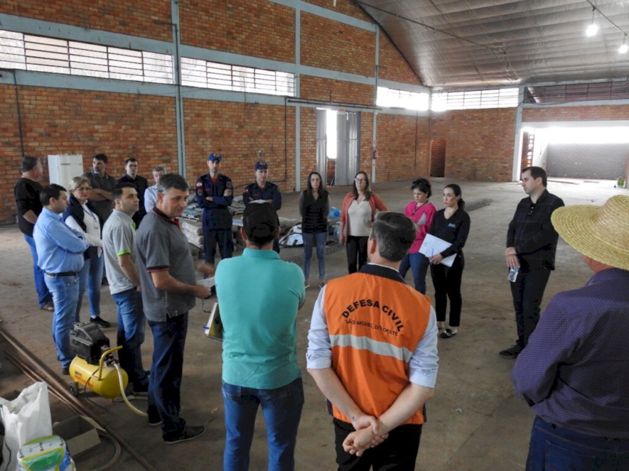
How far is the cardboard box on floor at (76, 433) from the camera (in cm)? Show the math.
Edges: (65, 419), (90, 449)
Real span: about 23.2 cm
Span in pixels = sqrt((90 - 65)^2 + (449 - 419)^2) = 39 px
Focal length: about 450 px
Depth = focal length * real span / span in pixels = 450 * 23.2 / 39 = 267.7 cm
